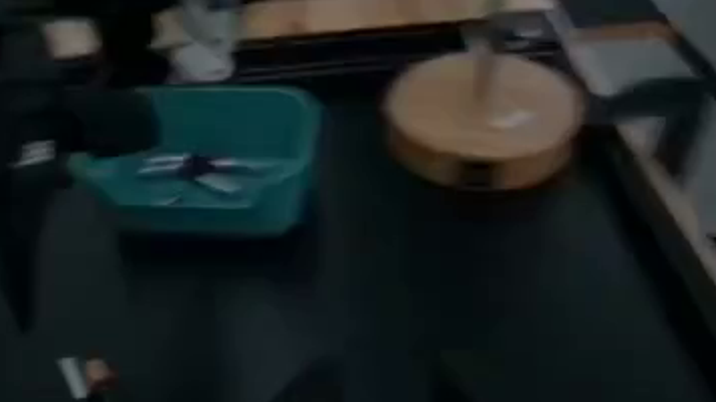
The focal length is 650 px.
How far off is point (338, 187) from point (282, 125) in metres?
0.06

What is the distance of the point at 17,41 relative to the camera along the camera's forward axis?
0.24 meters

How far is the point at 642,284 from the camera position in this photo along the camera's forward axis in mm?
412

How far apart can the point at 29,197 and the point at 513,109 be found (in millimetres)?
342

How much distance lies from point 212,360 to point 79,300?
104 mm

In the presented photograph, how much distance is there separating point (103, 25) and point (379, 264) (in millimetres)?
305

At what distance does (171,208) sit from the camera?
0.42m

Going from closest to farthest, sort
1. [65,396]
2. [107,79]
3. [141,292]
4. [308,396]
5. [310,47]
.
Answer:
1. [308,396]
2. [65,396]
3. [141,292]
4. [107,79]
5. [310,47]

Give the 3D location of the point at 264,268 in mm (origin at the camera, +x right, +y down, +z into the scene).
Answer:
(-62, 45, 425)

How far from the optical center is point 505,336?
15.07 inches

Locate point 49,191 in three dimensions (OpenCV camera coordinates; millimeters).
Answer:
(-134, -4, 276)

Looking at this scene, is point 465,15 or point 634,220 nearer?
point 634,220

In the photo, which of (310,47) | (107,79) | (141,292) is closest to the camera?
(141,292)

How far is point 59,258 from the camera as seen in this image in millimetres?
433

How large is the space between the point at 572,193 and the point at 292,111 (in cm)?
20.6

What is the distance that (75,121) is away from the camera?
27.3 cm

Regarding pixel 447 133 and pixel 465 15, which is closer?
pixel 447 133

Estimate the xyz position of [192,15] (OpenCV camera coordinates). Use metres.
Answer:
(-0.159, -0.176, 0.633)

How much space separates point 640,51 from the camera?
2.28 meters

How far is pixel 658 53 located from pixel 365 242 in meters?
2.13

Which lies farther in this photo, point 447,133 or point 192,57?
point 192,57

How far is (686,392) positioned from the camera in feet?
1.16

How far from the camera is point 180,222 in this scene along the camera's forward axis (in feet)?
1.41
